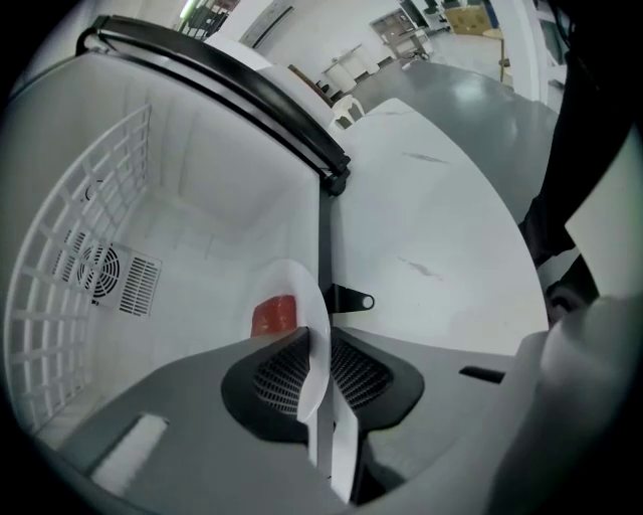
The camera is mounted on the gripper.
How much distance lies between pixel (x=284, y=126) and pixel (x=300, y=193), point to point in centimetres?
9.3
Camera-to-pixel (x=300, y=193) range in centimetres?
20.1
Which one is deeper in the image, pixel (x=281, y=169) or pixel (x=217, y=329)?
pixel (x=217, y=329)
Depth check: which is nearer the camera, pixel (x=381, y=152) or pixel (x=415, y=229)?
pixel (x=415, y=229)
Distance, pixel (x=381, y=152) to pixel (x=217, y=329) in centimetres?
40.0
